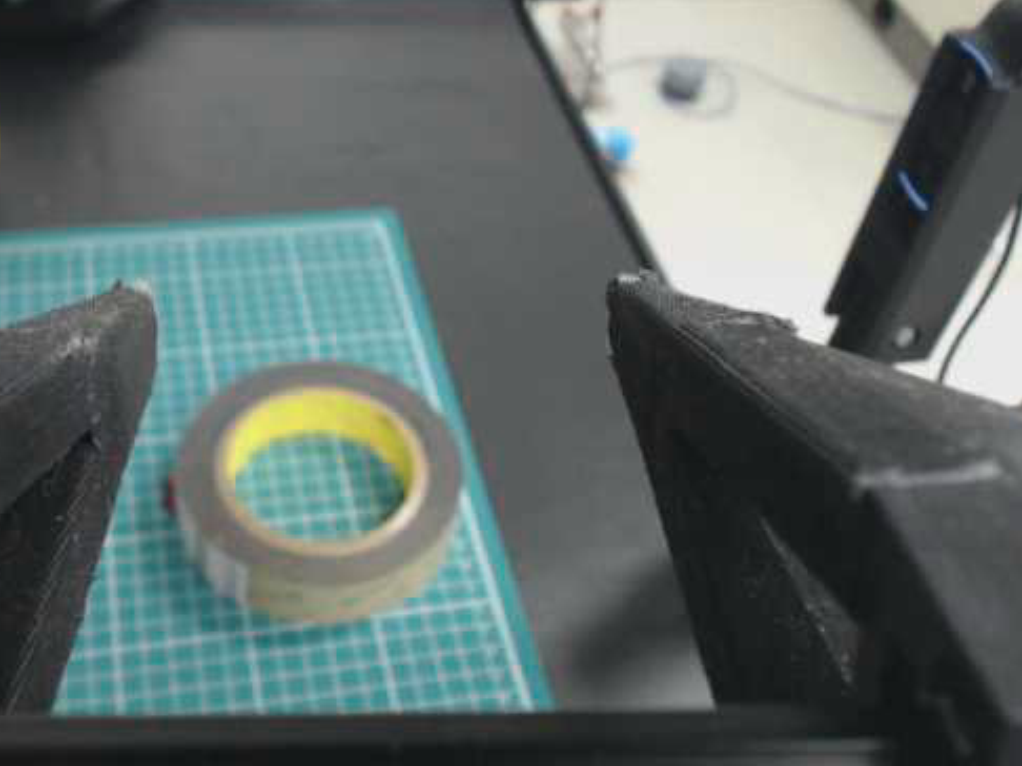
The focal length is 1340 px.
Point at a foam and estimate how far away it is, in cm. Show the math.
Position in the image: (316, 565)
Endpoints: (171, 493), (461, 493)
Size in the image = 461 - 171 = 290 px
Actual size ≈ 11.6 cm
Depth = focal length · actual size / size in the image = 1340 · 11.6 / 290 = 53.6 cm
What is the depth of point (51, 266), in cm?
64.8
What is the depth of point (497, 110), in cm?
78.6
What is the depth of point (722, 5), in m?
2.438
